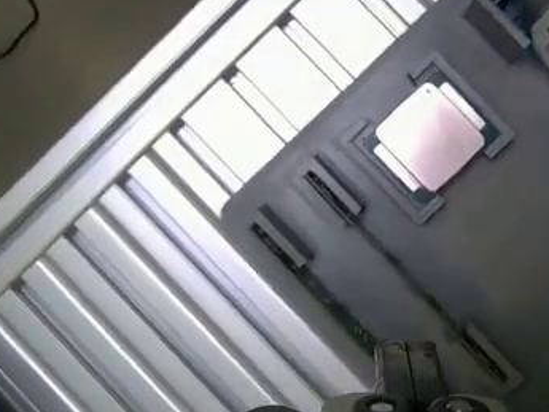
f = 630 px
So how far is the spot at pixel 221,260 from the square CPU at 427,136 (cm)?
Approx. 12.4 cm.
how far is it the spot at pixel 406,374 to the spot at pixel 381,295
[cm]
Approx. 18.6 cm.
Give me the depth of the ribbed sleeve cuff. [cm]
I can't answer that: there isn't a ribbed sleeve cuff in the photo.
